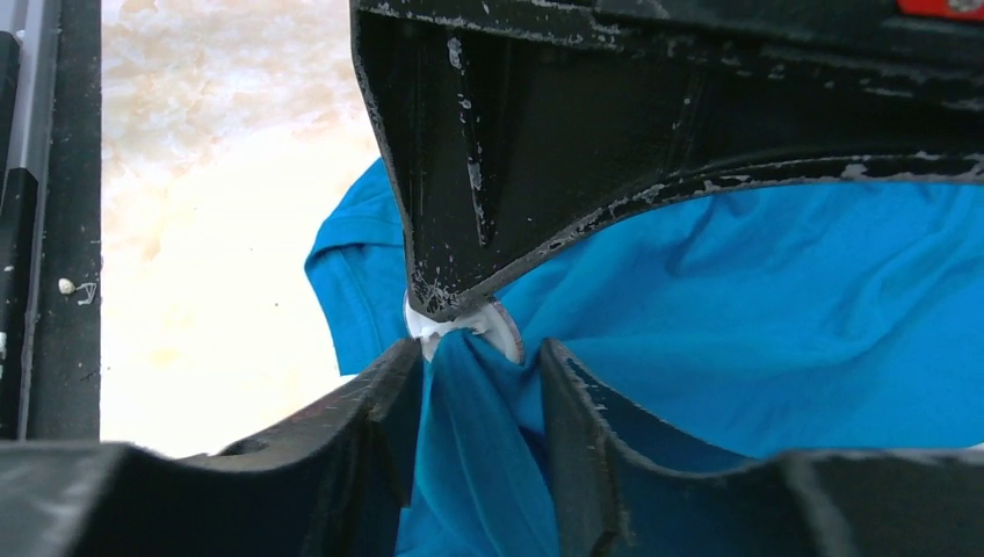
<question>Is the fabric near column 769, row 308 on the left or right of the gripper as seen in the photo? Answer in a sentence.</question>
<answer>In the photo, the fabric near column 769, row 308 is found to the right of the gripper.</answer>
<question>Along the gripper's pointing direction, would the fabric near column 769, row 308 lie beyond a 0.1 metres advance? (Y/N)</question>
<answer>N.</answer>
